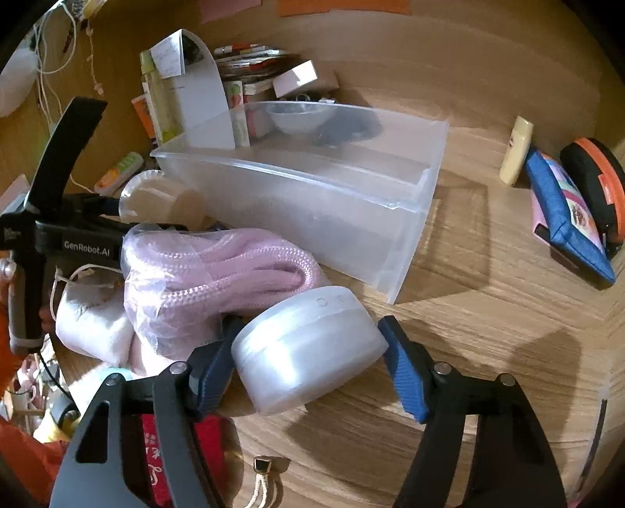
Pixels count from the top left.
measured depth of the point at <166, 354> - 9.3 cm.
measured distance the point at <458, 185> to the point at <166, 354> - 31.7 cm.
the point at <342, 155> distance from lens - 26.8 cm.
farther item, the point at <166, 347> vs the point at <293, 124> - The point at <293, 124>.
